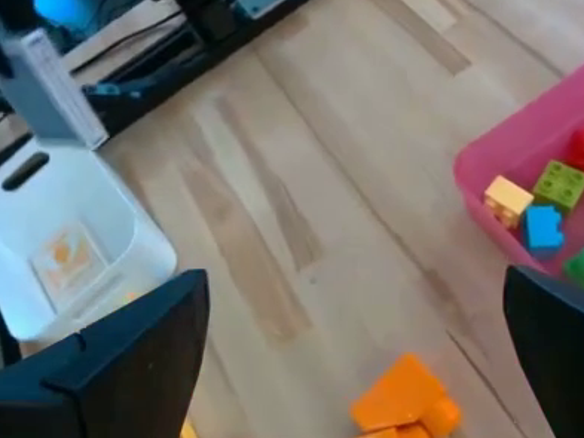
What's the distance from my viewpoint to point (185, 311)? Answer: 9.2 cm
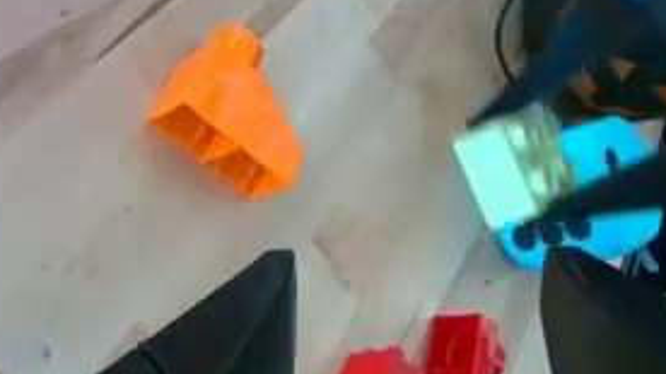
What's the distance from my viewpoint to point (208, 114)? Answer: 32.7 cm
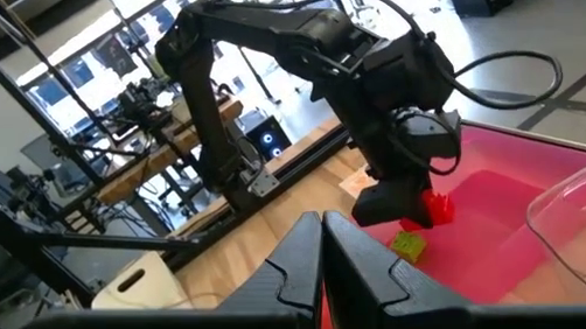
What's the distance from my viewpoint to point (374, 309)? Answer: 6.5 cm
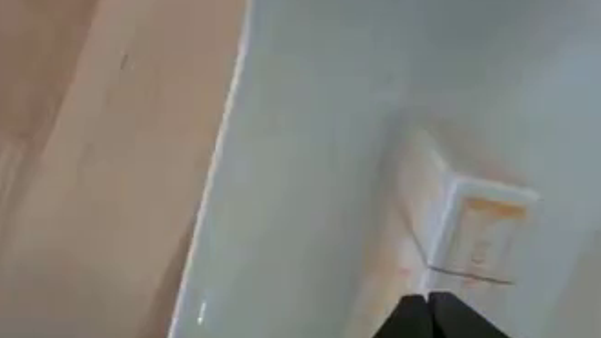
What's the distance from my viewpoint to point (432, 24)? Answer: 16.8 cm
